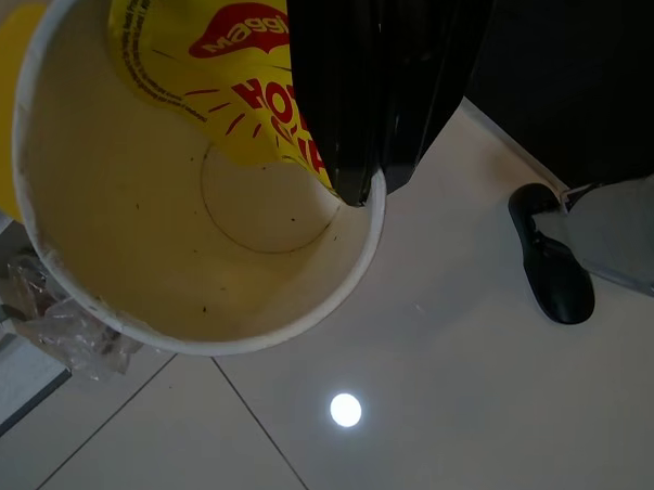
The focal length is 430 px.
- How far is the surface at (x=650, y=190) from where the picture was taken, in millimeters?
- About 262 mm.
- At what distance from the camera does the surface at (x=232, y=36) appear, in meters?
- About 0.105 m.
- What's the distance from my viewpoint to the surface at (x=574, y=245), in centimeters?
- About 41.2 cm.
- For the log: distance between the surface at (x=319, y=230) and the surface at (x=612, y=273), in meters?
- About 0.283 m.
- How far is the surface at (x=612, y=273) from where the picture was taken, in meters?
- About 0.336 m.
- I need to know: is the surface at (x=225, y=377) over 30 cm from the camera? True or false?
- True.
